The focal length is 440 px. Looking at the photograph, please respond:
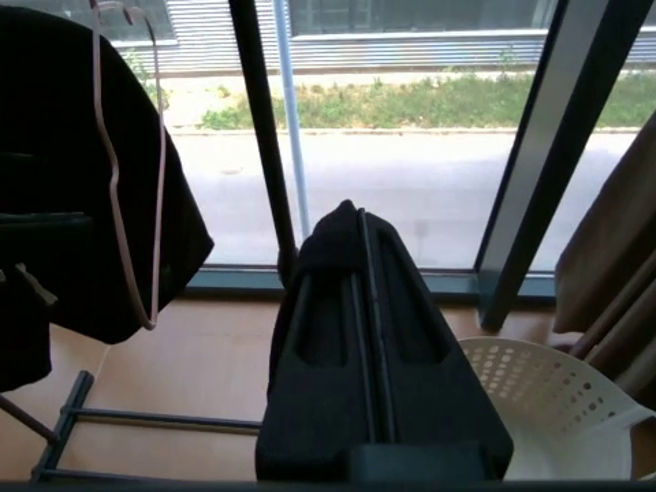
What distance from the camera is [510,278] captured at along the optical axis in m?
1.118

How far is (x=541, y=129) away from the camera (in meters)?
0.880

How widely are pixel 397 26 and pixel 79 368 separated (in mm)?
1203

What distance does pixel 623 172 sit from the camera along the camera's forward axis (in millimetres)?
866

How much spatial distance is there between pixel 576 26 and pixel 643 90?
22.2 centimetres

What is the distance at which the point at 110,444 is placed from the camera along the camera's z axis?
1.124m

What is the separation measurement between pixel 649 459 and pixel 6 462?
1606 millimetres

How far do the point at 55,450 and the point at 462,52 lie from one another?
1.348m

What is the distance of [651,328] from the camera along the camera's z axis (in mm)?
978

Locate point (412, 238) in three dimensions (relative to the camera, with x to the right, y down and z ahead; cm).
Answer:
(24.3, -2.2, 129.4)

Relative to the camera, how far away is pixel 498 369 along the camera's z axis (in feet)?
3.410

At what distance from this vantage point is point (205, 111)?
0.998 metres

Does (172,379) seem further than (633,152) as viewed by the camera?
Yes

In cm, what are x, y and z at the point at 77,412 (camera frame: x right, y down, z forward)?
(-67.0, 44.4, 116.6)

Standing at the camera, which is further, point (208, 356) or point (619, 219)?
point (208, 356)

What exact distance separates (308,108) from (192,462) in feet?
2.950

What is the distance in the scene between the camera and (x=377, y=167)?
3.582 feet

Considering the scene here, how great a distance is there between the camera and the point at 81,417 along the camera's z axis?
116.6cm

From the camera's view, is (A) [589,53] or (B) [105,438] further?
(B) [105,438]

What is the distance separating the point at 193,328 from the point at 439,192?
0.802m

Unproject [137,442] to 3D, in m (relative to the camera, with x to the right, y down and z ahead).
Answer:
(-0.490, 0.504, 1.127)
